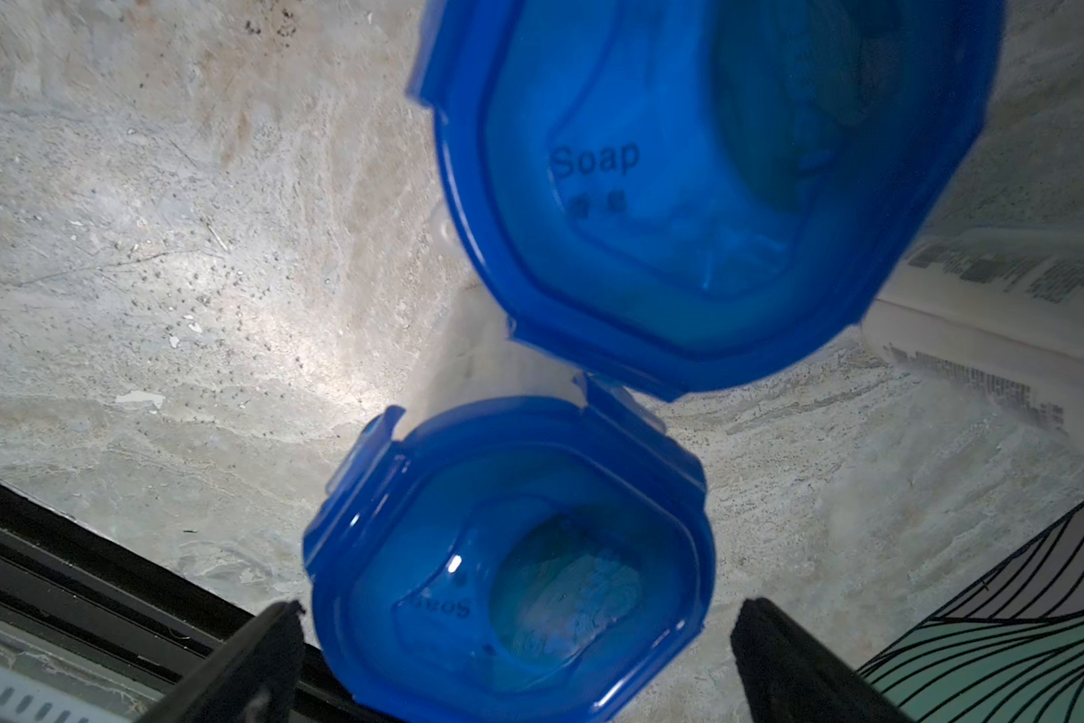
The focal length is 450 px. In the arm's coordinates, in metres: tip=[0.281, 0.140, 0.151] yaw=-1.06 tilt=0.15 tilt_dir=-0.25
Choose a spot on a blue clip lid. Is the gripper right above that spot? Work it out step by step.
Blue clip lid: pixel (703, 145)
Spot straight below the gripper: (511, 608)
Error right in the picture: about 0.031 m
Error up in the picture: about 0.087 m
Picture right, in the arm's axes = (cos(yaw), sin(yaw)) = (cos(-1.06), sin(-1.06)) = (0.489, -0.872)
Picture up, in the arm's axes = (-sin(yaw), cos(yaw)) = (0.872, 0.489)
Move = error right * picture right + error up * picture up = 0.031 * (0.489, -0.872) + 0.087 * (0.872, 0.489) = (0.091, 0.016) m
New position = tip + move = (0.281, 0.140) + (0.091, 0.016) = (0.372, 0.156) m
Length of the move = sqrt(0.091^2 + 0.016^2) = 0.092 m
Lined up (within 0.02 m)? 0.092 >= 0.02, so no
